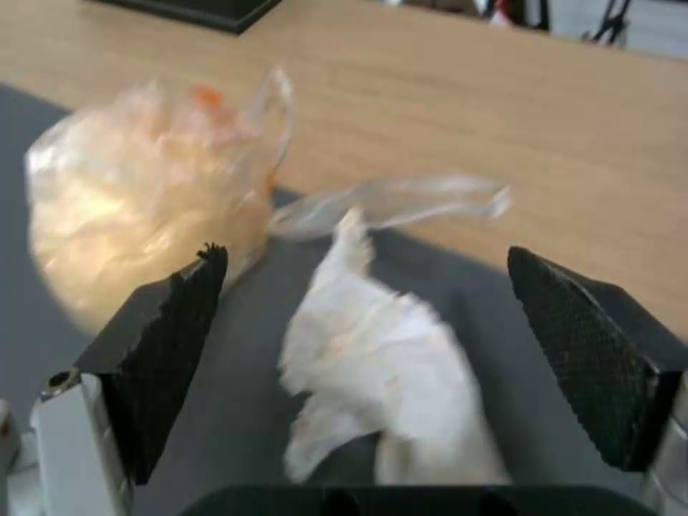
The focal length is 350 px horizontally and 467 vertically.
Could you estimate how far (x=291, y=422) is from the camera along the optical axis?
0.394ft

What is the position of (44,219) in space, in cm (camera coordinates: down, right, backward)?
(-0.9, -10.1, -11.6)

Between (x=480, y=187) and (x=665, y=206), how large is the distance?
0.10 metres

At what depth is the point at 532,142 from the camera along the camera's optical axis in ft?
0.70

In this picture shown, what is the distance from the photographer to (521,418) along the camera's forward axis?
121mm

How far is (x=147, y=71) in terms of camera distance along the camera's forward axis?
0.26m

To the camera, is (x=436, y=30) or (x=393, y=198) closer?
(x=393, y=198)

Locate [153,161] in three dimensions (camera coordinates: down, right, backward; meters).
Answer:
(-0.024, -0.065, -0.118)

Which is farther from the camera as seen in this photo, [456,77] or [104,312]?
[456,77]

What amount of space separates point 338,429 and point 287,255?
7.0 cm

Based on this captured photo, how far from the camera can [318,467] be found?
112 mm

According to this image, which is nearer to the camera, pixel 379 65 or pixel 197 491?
pixel 197 491

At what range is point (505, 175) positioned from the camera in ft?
0.64

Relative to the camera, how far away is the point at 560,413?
122 mm

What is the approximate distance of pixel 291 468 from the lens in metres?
0.11

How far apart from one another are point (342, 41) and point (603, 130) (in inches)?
7.69

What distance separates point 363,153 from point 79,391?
0.17 m

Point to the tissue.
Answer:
(379, 372)
